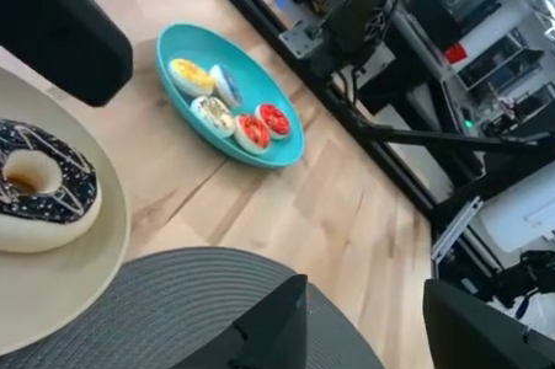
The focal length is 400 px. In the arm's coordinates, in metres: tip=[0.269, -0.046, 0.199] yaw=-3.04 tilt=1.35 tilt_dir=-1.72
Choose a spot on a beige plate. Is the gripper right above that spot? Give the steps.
Beige plate: pixel (14, 295)
Where the gripper would land: below the image
Gap right in the image ~ -0.063 m
Gap up in the image ~ 0.068 m
Image right, in the arm's axes = (cos(yaw), sin(yaw)) = (cos(-3.04), sin(-3.04)) = (-0.995, -0.101)
Image up, in the arm's axes = (-sin(yaw), cos(yaw)) = (0.101, -0.995)
Move = gap right * image right + gap up * image up = -0.063 * (-0.995, -0.101) + 0.068 * (0.101, -0.995) = (0.070, -0.061) m
Goal = tip + move = (0.269, -0.046) + (0.070, -0.061) = (0.339, -0.107) m
Length of the move = sqrt(0.070**2 + (-0.061)**2) = 0.093 m
Lined up (within 0.02 m)? 0.093 >= 0.02, so no
